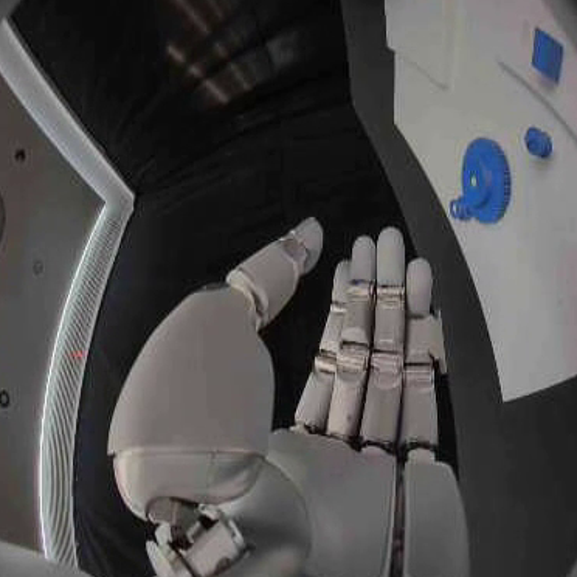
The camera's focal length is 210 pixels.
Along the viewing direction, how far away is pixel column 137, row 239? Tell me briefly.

I'd say 108.3 centimeters.

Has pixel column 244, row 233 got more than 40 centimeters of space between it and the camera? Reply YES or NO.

YES

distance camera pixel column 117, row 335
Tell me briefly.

About 87.3 centimeters from the camera.

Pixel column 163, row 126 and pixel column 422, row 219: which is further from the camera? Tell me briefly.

Pixel column 163, row 126 is farther.

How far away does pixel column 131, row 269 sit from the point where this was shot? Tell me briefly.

It's 100.6 centimeters away.

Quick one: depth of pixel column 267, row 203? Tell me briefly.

Depth: 82.8 centimeters.

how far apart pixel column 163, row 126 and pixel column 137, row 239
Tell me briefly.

My estimate is 59.4 centimeters.

